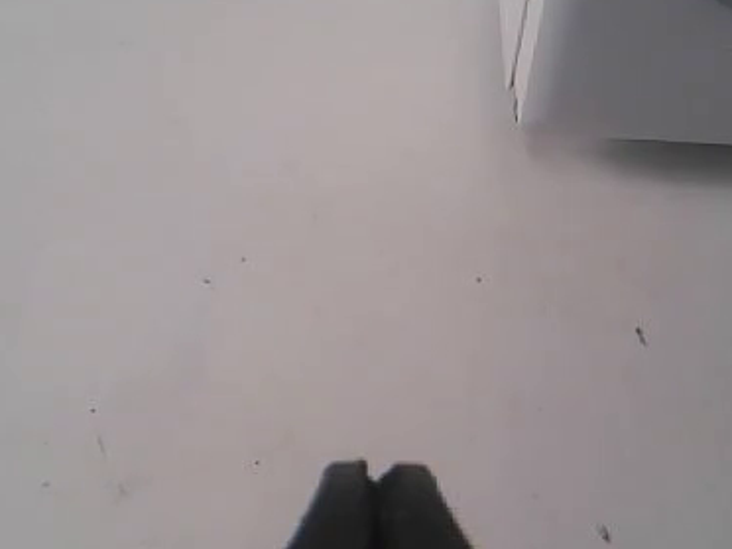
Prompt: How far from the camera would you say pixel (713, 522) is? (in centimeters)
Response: 26.7 cm

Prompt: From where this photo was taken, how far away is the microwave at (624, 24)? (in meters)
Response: 0.328 m

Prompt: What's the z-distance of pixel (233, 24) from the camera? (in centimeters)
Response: 43.9 cm

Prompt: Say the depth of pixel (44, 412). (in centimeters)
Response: 28.0 cm

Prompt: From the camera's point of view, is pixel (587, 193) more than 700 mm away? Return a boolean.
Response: False

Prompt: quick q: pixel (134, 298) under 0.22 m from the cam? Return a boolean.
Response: False

